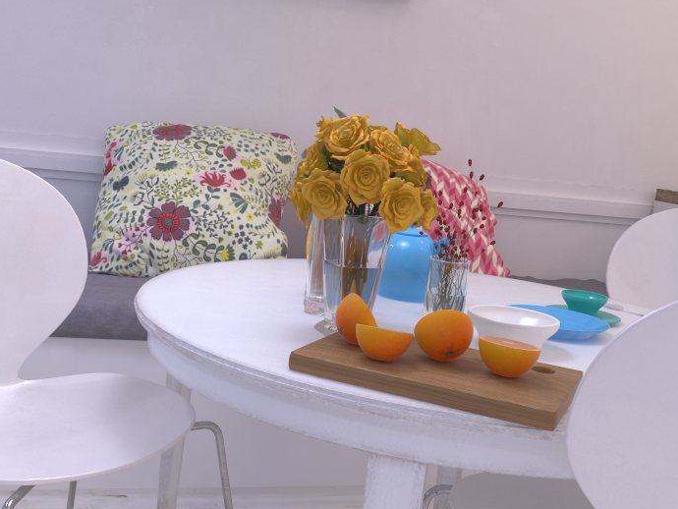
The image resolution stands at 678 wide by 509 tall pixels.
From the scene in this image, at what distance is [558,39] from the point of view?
122 inches

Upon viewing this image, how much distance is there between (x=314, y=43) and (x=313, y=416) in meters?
1.96

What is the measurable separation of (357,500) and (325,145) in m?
1.26

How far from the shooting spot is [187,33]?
8.99ft

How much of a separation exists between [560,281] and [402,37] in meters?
1.03

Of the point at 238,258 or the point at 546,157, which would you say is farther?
the point at 546,157

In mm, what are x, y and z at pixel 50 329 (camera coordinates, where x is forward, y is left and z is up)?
(1561, 520, -135)

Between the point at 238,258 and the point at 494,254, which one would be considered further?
the point at 494,254

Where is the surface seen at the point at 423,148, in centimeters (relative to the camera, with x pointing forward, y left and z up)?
(136, -13, 16)

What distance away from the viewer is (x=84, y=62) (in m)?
2.67

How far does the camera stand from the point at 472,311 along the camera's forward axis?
4.60ft

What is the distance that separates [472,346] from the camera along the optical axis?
139cm

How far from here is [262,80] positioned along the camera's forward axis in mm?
2831

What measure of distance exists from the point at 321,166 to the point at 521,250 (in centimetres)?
203

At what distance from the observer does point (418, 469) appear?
1090mm

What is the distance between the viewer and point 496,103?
3.08 metres

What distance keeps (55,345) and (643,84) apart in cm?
230

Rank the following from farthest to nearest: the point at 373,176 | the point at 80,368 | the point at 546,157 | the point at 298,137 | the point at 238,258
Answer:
the point at 546,157, the point at 298,137, the point at 238,258, the point at 80,368, the point at 373,176

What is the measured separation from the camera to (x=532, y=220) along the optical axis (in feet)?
10.5

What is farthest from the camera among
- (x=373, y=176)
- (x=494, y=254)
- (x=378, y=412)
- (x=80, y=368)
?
(x=494, y=254)

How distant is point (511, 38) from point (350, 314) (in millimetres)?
2125

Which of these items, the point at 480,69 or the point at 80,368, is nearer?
the point at 80,368

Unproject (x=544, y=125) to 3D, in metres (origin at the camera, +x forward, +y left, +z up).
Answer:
(3.15, -0.74, 0.46)
